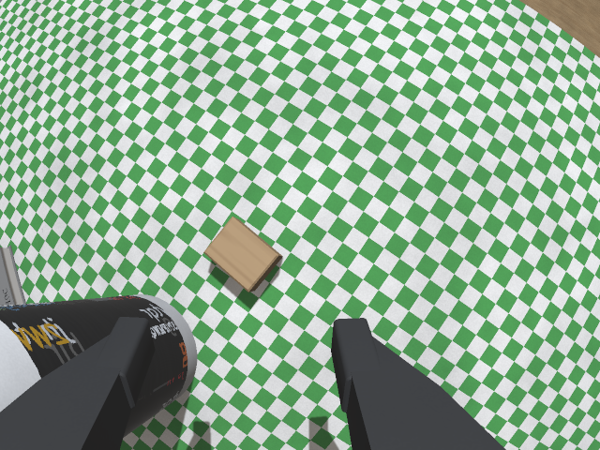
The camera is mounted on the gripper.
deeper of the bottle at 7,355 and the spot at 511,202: The spot at 511,202
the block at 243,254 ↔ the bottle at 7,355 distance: 126 mm
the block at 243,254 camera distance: 198 mm
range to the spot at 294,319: 208 mm
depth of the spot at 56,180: 234 mm
